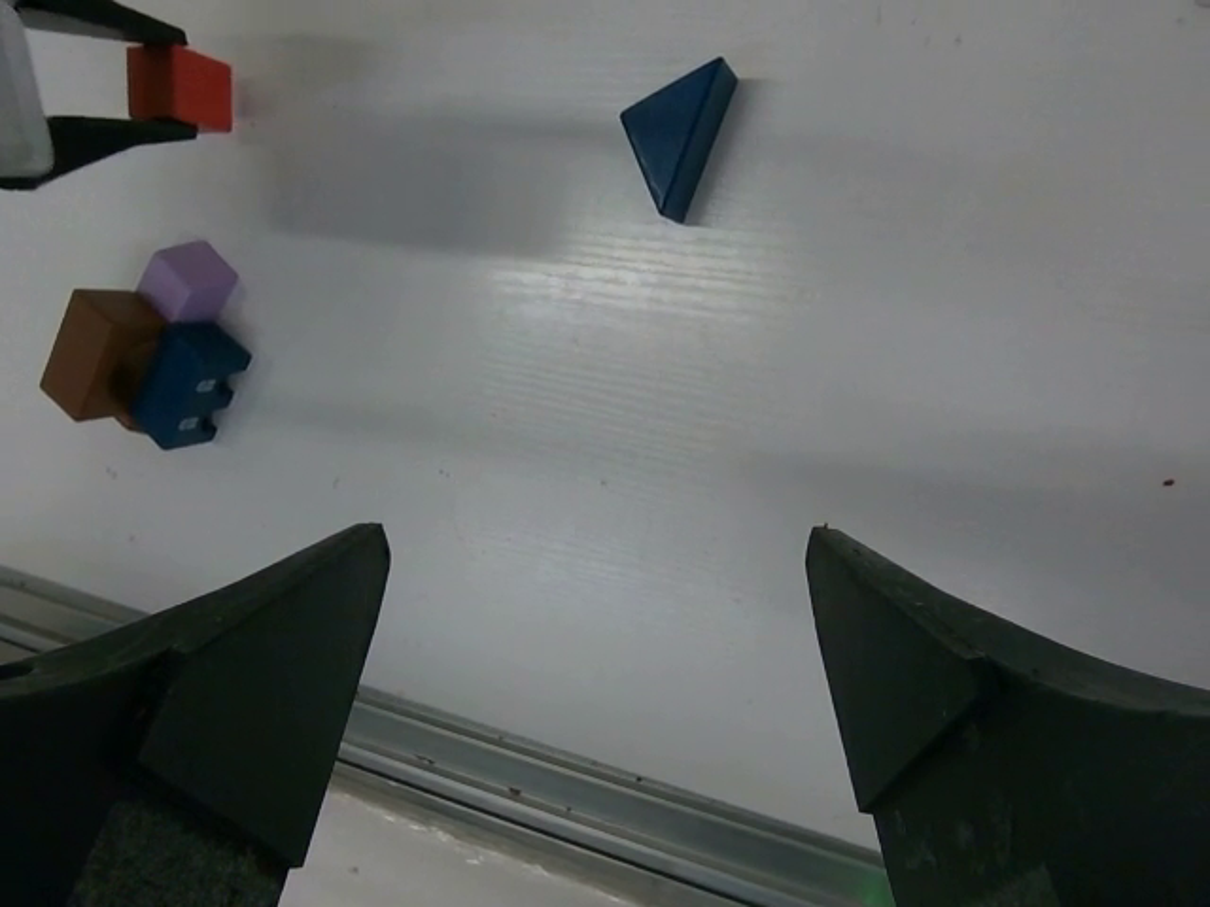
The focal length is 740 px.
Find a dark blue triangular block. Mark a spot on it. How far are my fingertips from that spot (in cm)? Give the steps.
Where the fingertips would meet: at (592, 544), depth ≈ 14.9 cm
Dark blue triangular block: at (681, 135), depth ≈ 26.2 cm
Ahead = object depth - fingertip depth = 26.2 - 14.9 = 11.3 cm
Right of the fingertips ≈ 2.7 cm
Down from the fingertips ≈ -13.0 cm
Distance = √(ahead² + right² + down²) = √(11.3² + 2.7² + (-13.0)²) = 17.4 cm
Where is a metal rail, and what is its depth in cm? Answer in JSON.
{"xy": [570, 775], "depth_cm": 36.5}
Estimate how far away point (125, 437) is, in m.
0.423
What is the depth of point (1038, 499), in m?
0.270
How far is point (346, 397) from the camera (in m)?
0.366
